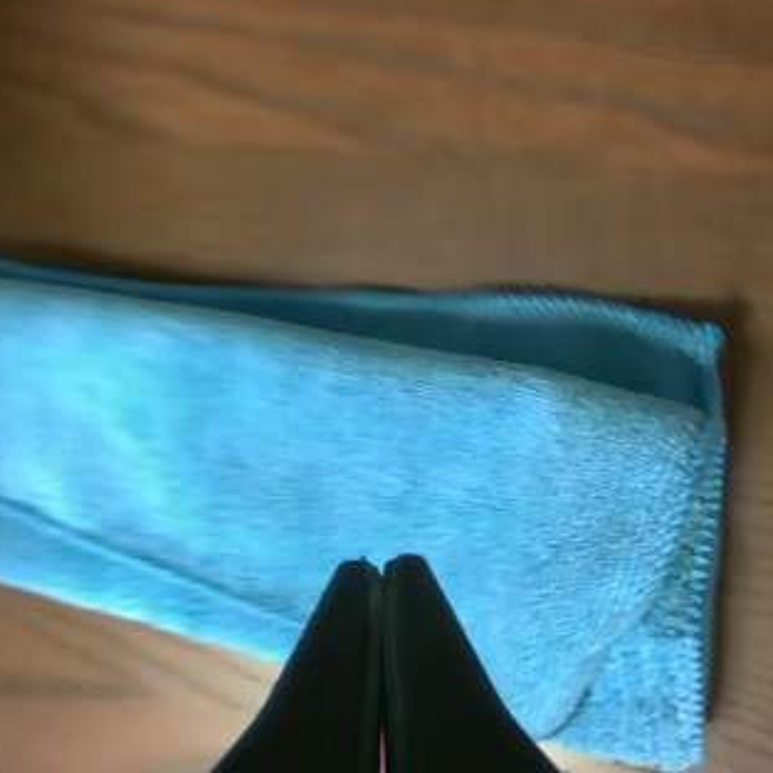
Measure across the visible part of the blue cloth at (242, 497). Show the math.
True span ≈ 10.8 cm
Edge pixels: (210, 639), (290, 290)
Span in pixels = √((290 − 210)² + (639 − 290)²) = 358 px
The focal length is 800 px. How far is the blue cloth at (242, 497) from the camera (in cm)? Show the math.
Depth = focal length × true span ÷ span in pixels = 800 × 10.8 ÷ 358 = 24.1 cm
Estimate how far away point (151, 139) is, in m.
0.246
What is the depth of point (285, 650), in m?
0.231
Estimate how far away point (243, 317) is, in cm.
23.0
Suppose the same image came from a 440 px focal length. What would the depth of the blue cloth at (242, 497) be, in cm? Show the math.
Depth = focal length × true span ÷ span in pixels = 440 × 10.8 ÷ 358 = 13.3 cm
